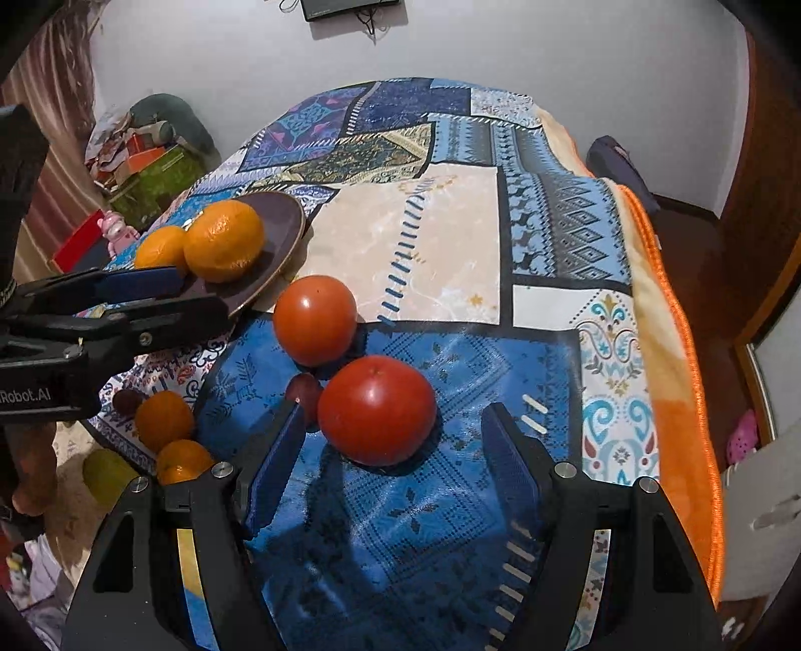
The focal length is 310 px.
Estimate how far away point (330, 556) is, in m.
0.105
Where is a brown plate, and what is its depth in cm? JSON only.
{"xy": [282, 216], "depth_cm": 25.5}
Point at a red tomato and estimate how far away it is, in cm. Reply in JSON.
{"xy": [376, 410], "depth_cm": 11.5}
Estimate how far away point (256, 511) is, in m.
0.063
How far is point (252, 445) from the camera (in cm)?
8.3
